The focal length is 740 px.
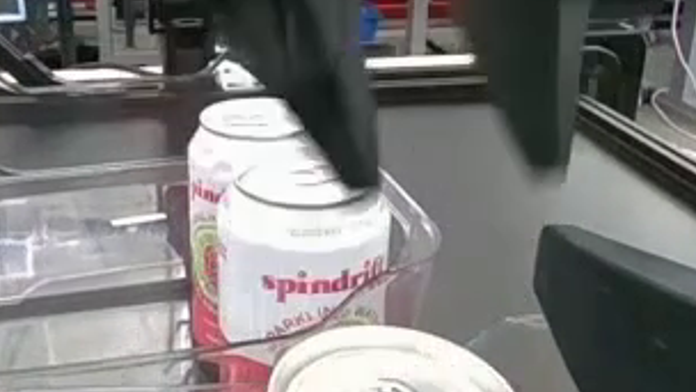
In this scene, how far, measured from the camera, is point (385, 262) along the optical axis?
0.940 ft

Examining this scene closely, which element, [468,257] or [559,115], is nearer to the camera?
[559,115]

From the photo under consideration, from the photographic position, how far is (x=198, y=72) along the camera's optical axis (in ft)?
2.449

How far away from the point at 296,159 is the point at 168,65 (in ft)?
1.575

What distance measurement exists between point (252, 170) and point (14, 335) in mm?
191

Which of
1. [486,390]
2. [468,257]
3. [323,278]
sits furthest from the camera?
[468,257]

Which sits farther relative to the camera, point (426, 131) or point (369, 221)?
point (426, 131)

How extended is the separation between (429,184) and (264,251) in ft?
1.152

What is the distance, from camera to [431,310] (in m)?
0.448

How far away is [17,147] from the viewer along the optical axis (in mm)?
622

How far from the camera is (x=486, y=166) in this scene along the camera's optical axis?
0.646m

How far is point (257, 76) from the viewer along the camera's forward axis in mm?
200

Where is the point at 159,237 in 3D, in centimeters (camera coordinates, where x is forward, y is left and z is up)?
(48.9, 12.7, -2.8)

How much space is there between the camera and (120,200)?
0.527 meters

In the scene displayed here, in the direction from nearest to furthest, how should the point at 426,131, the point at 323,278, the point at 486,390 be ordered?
the point at 486,390
the point at 323,278
the point at 426,131

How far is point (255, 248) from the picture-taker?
10.62 inches

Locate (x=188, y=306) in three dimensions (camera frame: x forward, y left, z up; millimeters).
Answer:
(421, 91, -63)

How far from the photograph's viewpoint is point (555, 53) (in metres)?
0.236

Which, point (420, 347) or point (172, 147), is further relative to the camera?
point (172, 147)

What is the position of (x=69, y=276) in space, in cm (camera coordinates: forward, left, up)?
(43.6, 17.0, -5.0)

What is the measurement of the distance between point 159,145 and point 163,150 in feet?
0.045

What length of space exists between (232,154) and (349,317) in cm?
8.0

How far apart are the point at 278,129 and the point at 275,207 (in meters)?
0.063
